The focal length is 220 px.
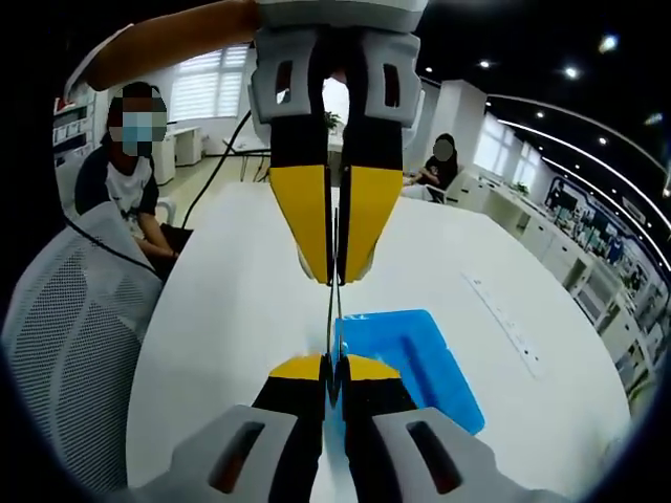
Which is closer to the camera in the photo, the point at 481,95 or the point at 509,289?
the point at 509,289

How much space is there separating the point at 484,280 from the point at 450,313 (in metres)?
0.192

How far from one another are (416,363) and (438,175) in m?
2.290

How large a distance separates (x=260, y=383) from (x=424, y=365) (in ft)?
0.627

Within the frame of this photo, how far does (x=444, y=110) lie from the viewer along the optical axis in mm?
3260

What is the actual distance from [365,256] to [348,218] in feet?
0.054

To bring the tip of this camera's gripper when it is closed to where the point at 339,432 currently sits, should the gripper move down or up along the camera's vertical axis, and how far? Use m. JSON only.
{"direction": "down", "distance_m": 0.109}

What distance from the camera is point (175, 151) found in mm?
2877

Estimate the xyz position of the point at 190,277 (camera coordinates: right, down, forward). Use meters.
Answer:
(-0.230, 0.031, 0.290)

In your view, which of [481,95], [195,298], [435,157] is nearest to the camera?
[195,298]

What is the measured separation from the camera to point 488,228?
769mm

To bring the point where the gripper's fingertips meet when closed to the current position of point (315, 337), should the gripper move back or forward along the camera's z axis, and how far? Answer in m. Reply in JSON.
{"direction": "forward", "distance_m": 0.133}

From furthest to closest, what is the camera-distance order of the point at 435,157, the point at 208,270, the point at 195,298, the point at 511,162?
the point at 511,162 > the point at 435,157 > the point at 208,270 > the point at 195,298

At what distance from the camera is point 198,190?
7.793 feet

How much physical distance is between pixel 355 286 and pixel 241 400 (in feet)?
0.782

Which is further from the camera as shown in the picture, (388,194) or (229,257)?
(229,257)

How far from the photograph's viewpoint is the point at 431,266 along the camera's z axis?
0.444 metres

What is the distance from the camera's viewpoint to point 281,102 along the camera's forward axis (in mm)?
75

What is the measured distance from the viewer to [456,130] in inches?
127.95

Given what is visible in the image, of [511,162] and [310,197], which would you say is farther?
[511,162]

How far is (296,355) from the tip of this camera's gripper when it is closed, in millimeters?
130

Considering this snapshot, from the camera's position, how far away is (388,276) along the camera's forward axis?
39.0cm

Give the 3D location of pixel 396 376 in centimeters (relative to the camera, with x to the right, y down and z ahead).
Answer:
(2.5, 5.0, 8.1)

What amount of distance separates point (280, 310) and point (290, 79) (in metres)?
0.264

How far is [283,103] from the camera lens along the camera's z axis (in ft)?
0.245

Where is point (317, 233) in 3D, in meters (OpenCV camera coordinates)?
(-0.008, -0.009, 0.084)

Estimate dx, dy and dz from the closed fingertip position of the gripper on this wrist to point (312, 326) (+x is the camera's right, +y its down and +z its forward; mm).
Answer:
(-36, 27, 147)
